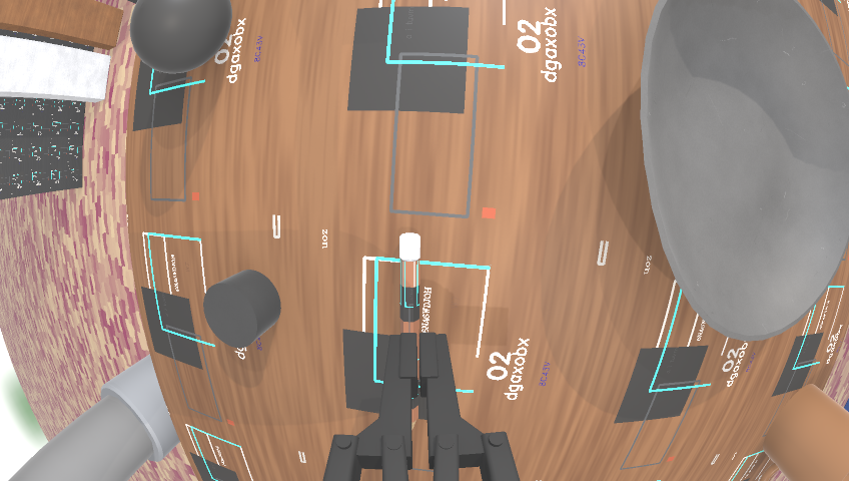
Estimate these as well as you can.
measured fingertip distance to the ball (m):
0.17
the cylinder forward offset from the jaw tips along the gripper's pointing direction (m):
0.02
fingertips → the spot at pixel column 751, row 253 (m):
0.19
planar end effector move to the cylinder (m):
0.09 to the left; 0.00 up
the bowl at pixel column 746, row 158 left-right relation to gripper:
right
the spot at pixel column 273, row 423 left/right from fingers (m):
0.10 to the left
the pencil/the spot at pixel column 207, row 96 closer to jaws:
pencil
Wrist camera up/down from the gripper axis toward the spot at pixel column 273, row 423:
down
